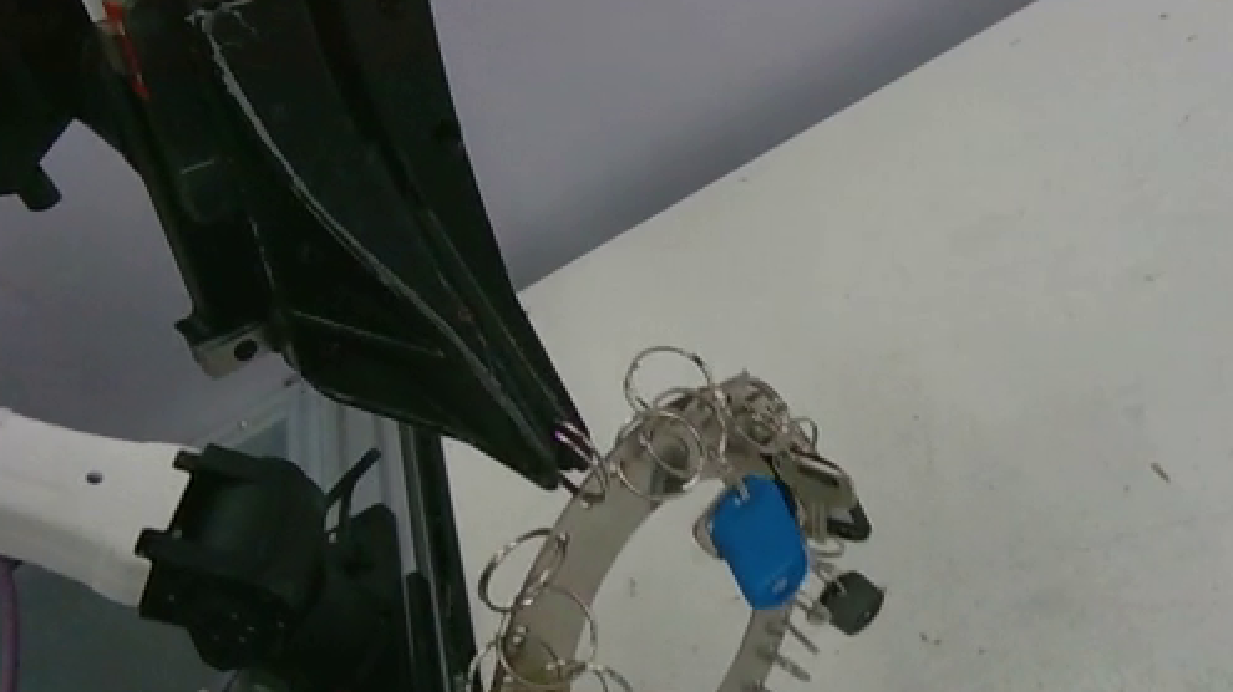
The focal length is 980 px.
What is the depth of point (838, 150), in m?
0.704
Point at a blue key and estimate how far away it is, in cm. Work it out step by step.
Location: (755, 533)
Edges: (733, 489), (789, 600)
Size in the image = sqrt((789 - 733)^2 + (600 - 489)^2) = 124 px
Physical size: about 3.1 cm
Depth = focal length * physical size / size in the image = 980 * 3.1 / 124 = 24.5 cm
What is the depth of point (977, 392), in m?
0.512
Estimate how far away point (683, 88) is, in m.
0.722
